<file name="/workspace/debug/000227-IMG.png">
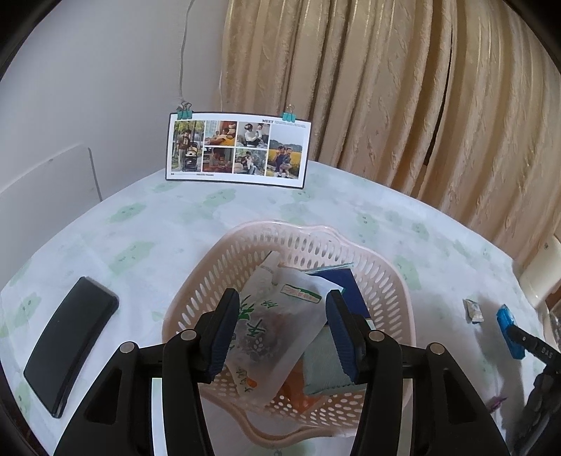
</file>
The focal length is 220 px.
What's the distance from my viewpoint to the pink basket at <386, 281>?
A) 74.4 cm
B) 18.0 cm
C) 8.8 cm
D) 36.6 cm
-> B
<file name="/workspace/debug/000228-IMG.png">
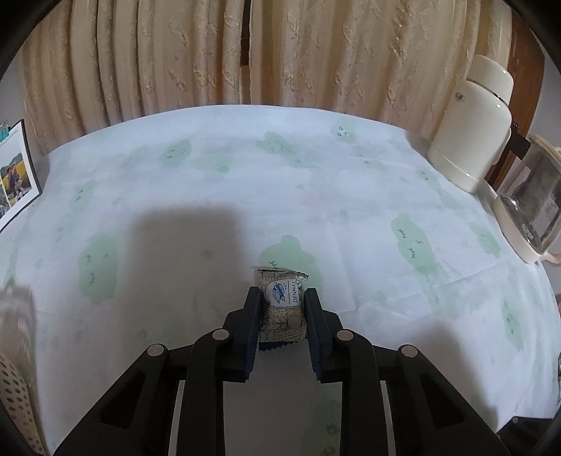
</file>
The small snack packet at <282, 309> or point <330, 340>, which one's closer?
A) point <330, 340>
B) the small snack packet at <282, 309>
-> A
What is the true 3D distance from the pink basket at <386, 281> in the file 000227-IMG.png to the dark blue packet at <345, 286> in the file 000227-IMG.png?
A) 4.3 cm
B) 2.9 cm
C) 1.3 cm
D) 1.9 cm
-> A
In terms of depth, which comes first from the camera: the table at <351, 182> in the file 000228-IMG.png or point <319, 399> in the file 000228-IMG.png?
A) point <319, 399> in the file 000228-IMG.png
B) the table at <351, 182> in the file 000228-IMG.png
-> A
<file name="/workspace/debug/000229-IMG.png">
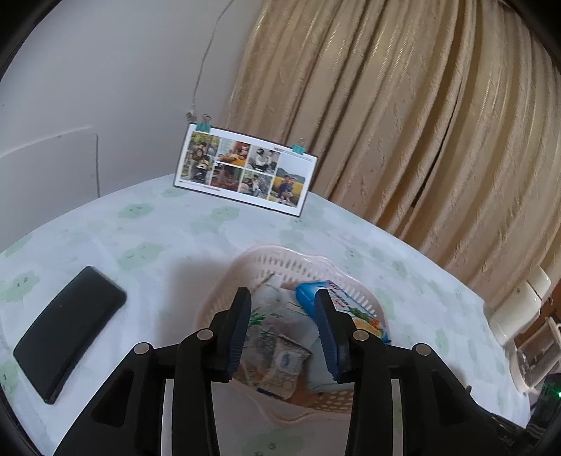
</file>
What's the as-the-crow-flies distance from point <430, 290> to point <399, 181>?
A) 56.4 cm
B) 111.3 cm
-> A
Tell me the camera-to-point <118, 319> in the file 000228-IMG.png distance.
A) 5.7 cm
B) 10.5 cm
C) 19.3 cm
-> B
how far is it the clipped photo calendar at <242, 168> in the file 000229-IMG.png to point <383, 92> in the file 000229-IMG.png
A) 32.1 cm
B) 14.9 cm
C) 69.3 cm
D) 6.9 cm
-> C
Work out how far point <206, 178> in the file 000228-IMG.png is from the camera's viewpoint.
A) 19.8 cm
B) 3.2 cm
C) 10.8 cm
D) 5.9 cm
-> A
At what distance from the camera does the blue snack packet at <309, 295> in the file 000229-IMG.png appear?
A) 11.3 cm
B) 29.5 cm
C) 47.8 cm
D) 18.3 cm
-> D
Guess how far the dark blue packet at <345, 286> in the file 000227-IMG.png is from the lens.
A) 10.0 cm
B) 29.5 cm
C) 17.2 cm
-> C
